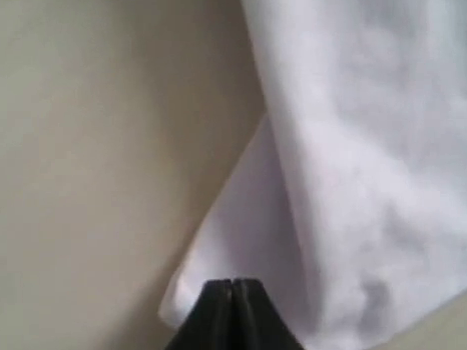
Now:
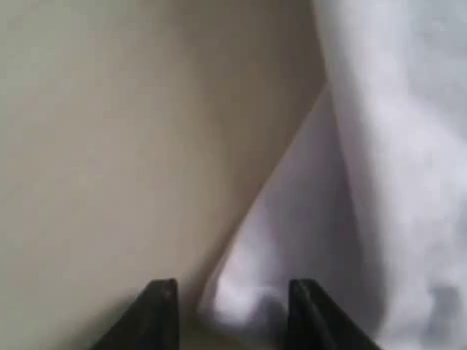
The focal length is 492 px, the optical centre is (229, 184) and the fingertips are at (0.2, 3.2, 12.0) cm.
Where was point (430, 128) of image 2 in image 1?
[357, 143]
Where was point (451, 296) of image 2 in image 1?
[381, 291]
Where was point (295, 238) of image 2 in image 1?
[245, 243]
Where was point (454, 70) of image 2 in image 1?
[377, 92]
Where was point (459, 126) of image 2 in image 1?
[384, 141]
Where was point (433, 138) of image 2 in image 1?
[360, 152]
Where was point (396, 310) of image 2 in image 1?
[332, 305]
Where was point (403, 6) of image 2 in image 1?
[330, 37]
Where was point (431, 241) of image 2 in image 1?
[361, 243]
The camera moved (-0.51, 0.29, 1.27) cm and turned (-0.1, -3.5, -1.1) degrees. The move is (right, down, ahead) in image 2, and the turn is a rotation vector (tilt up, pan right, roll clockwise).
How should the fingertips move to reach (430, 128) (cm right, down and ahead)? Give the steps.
Match in image 1: (357, 143)
Lens distortion: small
Without the rotation = (357, 143) rotated by (0.1, 3.5, 1.1) degrees = (390, 144)
Disparity in x = 390 - 430 = -40 px
Pixels from centre = 390 - 229 = 161 px
Depth = (focal length * move right - pixels from centre * move ahead) / disparity = (492 * (-0.51) - 161 * 1.27) / (-40) = (-250.92 - 204.47) / (-40) = -455.39 / (-40) = 11.4 cm
Right of the camera = (x - centre x) * depth / focal length = (430 - 229) * 11.4 / 492 = 4.7 cm
Down from the camera = (y - centre y) * depth / focal length = (128 - 184) * 11.4 / 492 = -1.3 cm
From the fingertips = (right, down, depth) - fingertips = (4.7, -1.3, 11.4) - (0.2, 3.2, 12.0) = (4.5, -4.5, -0.6) cm
If I closed now, would that point be between the fingertips? no
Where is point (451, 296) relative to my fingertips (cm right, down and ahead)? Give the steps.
Match in image 1: (381, 291)
Lens distortion: small
Without the rotation = (381, 291) rotated by (0.1, 3.5, 1.1) degrees = (412, 296)
Disparity in x = 412 - 451 = -39 px
Pixels from centre = 412 - 229 = 183 px
Depth = (focal length * move right - pixels from centre * move ahead) / disparity = (492 * (-0.51) - 183 * 1.27) / (-39) = (-250.92 - 232.41) / (-39) = -483.33 / (-39) = 12.4 cm
Right of the camera = (x - centre x) * depth / focal length = (451 - 229) * 12.4 / 492 = 5.6 cm
Down from the camera = (y - centre y) * depth / focal length = (296 - 184) * 12.4 / 492 = 2.8 cm
From the fingertips = (right, down, depth) - fingertips = (5.6, 2.8, 12.4) - (0.2, 3.2, 12.0) = (5.4, -0.4, 0.4) cm
If I closed now, would that point be between the fingertips? no
